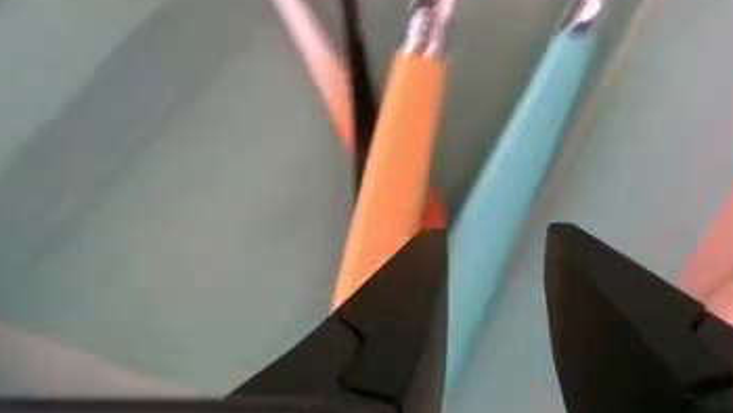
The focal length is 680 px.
The Euclidean distance from the gripper fingertips to the teal handle at 532,114 is 7 cm.
Counting only the direction the gripper points, the orange handle at 398,139 is ahead of the jaw tips by 6 cm.
Lining my fingers up with the orange handle at 398,139 takes a sideways move of 2 cm left.
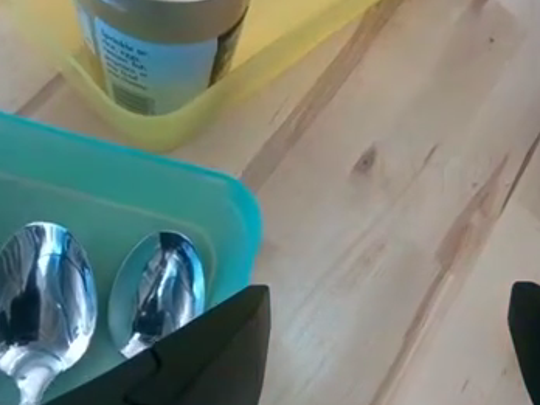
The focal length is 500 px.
The Euclidean distance from the gripper fingertips to the green spoon bin at 93,188 is 16 cm.
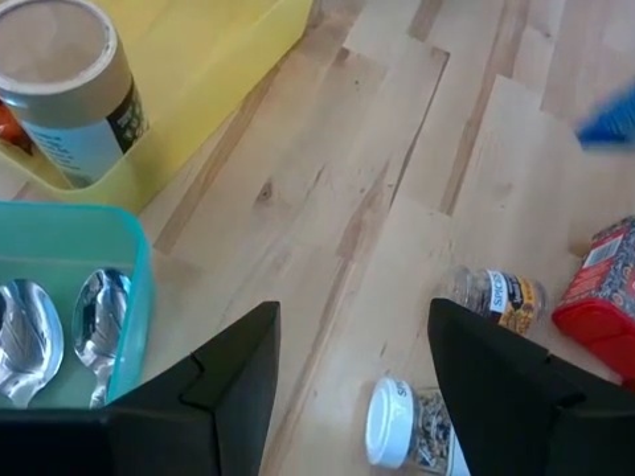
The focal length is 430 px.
The Euclidean distance from the gripper fingertips to the can at 56,86 is 16 cm.
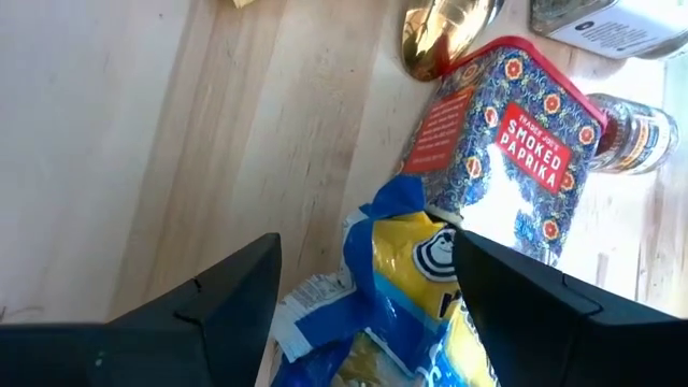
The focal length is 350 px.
The Euclidean distance from the gripper fingertips to the red smoked-paprika tin at 505,141 is 6 cm.
